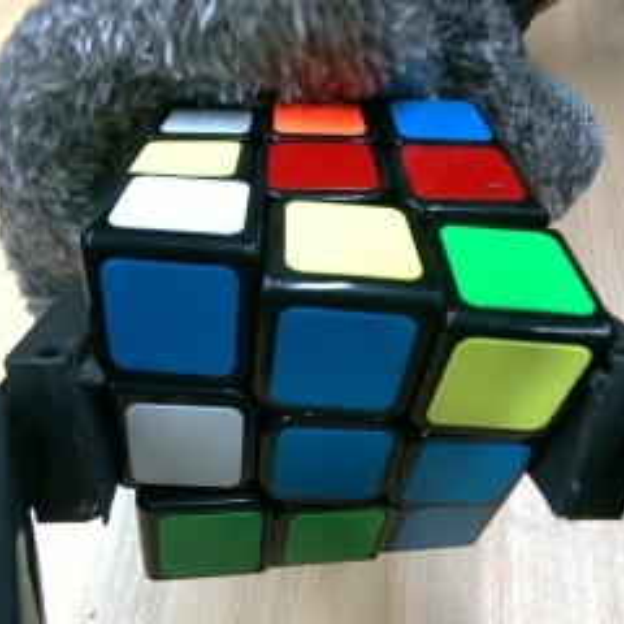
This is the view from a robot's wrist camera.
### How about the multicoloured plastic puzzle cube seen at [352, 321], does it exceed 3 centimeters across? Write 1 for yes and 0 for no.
1

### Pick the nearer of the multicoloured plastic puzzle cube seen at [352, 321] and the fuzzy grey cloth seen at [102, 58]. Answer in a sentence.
The multicoloured plastic puzzle cube is the nearer one.

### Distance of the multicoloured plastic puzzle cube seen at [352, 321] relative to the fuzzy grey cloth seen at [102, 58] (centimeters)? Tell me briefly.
6.5 centimeters

